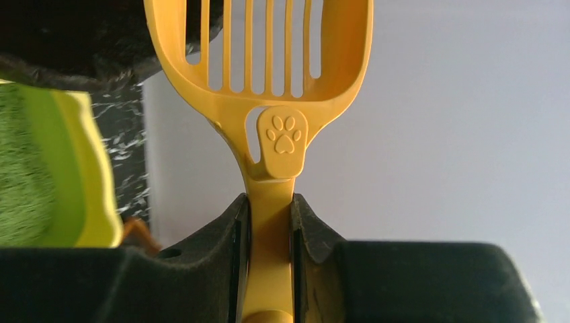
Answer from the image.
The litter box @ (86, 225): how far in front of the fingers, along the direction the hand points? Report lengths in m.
0.104
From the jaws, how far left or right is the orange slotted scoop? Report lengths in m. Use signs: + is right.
0.012
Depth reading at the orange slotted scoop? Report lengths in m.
0.113
